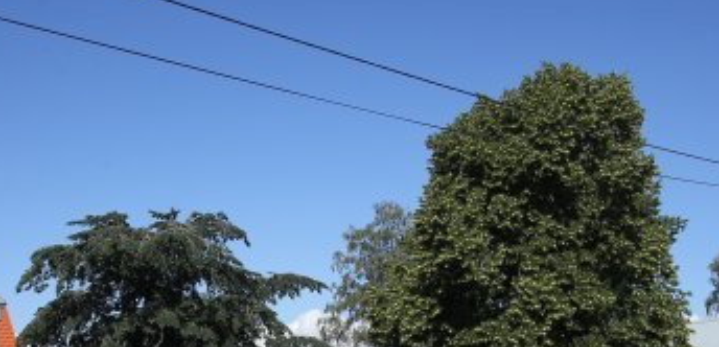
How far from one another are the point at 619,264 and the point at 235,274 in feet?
52.9

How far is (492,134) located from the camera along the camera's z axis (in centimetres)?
3887

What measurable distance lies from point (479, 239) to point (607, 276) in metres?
5.05

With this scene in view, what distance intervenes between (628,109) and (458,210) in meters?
6.95

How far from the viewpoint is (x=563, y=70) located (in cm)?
3949

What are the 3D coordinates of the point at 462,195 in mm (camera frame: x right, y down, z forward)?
(3406, 745, 38227)

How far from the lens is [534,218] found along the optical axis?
37273 mm

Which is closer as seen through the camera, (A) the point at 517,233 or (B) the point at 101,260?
(A) the point at 517,233

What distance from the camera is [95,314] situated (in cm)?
4593

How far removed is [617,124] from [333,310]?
2606cm

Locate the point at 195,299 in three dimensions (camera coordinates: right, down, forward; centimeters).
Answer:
(-665, 512, 4601)

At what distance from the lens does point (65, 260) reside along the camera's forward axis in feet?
147

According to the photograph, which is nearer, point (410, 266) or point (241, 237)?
point (410, 266)

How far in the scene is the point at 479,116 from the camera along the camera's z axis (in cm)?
3908

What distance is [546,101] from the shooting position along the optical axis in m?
38.4

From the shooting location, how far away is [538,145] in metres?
37.8

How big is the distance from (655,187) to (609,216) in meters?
3.27

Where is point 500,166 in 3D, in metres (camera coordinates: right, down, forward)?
(4.53, -0.21, 37.41)

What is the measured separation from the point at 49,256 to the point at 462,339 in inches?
713

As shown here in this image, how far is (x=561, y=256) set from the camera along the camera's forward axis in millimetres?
36688
